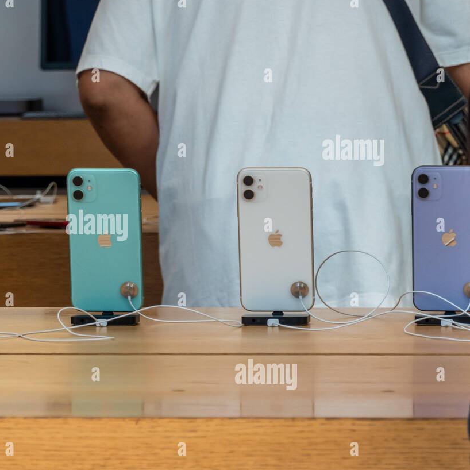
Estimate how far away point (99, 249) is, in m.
1.85
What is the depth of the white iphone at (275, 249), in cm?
184.4
